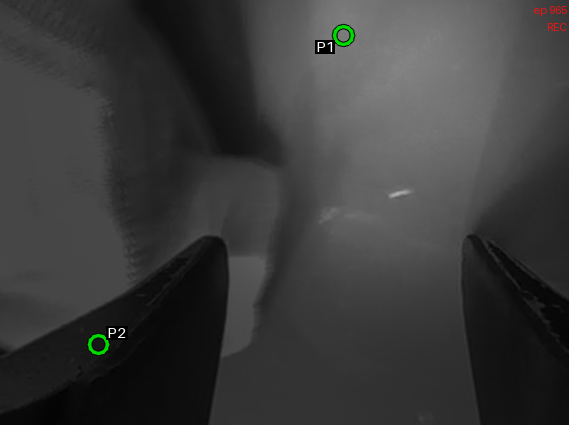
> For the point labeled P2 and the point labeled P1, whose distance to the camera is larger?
point labeled P1
